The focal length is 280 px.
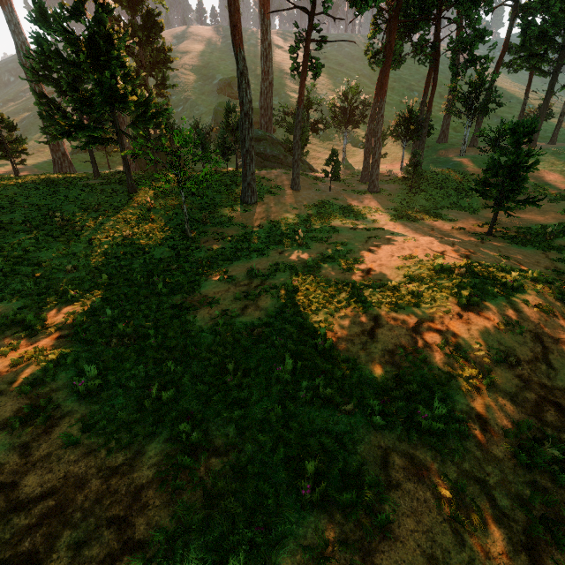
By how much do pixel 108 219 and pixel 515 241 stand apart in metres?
23.1

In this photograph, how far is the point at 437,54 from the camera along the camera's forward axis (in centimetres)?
2642

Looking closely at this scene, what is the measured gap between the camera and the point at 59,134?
48.7 feet

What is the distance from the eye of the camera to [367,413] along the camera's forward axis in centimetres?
555

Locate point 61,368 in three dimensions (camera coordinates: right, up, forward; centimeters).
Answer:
(-556, -216, 710)

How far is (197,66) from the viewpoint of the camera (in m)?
59.7

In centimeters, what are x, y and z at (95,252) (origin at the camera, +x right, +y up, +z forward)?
(-913, 149, 1382)

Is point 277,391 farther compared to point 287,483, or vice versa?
point 277,391

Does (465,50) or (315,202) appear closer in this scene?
(315,202)

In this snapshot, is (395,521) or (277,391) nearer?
(395,521)

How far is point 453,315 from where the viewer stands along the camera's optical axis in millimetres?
8531

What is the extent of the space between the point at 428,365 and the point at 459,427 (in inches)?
60.6

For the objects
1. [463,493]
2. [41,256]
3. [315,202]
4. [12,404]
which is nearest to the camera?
[463,493]

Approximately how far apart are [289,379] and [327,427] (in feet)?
4.48

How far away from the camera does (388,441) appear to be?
530cm

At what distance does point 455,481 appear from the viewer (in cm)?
477

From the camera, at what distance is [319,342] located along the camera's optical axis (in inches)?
286

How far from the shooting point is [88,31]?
1452 centimetres

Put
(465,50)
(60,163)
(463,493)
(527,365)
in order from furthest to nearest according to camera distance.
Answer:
1. (60,163)
2. (465,50)
3. (527,365)
4. (463,493)

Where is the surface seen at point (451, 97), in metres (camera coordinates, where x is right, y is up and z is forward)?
(21.13, 23.12, 35.31)

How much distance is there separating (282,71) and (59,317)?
2637 inches

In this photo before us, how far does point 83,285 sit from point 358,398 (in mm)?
11504

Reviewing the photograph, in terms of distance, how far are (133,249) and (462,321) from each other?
14.4 m
